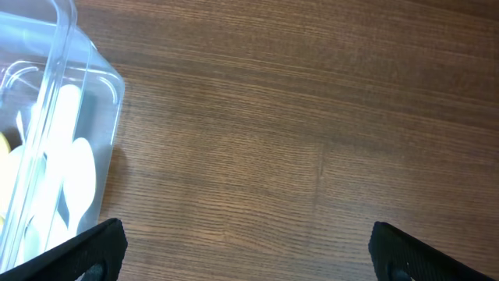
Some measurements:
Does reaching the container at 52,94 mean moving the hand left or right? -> left
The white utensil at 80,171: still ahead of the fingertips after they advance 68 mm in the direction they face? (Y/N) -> Y
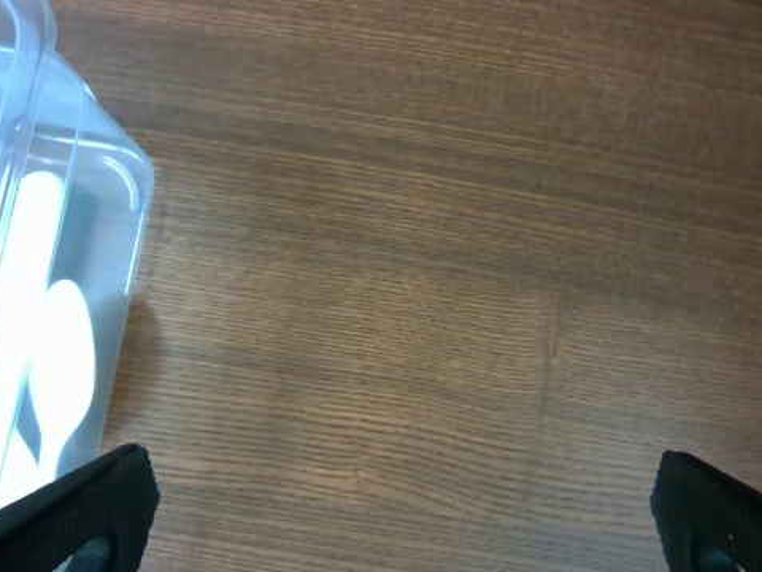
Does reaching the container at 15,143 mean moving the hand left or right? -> left
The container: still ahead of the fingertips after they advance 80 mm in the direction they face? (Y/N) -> N
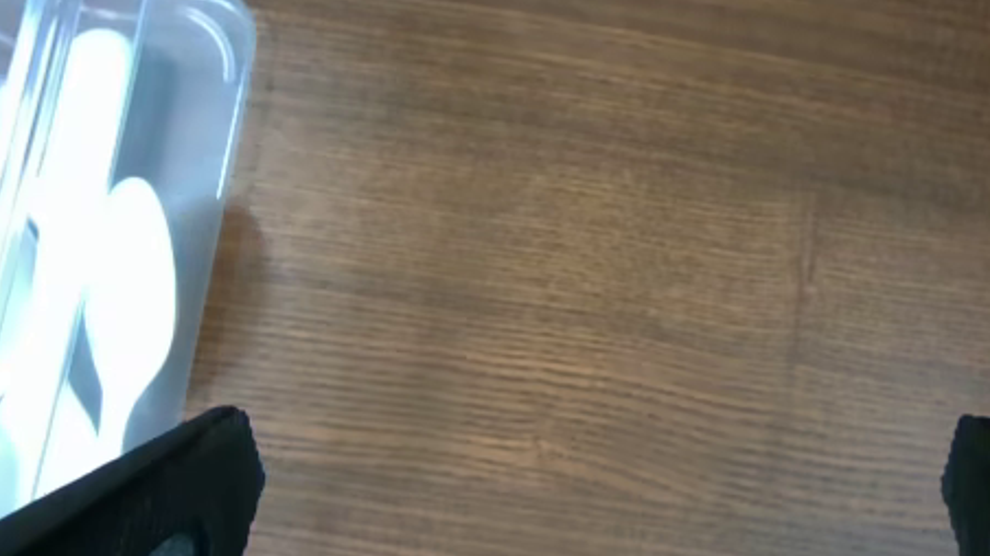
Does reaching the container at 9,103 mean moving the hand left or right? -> left
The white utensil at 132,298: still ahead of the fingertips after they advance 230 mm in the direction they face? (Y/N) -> N
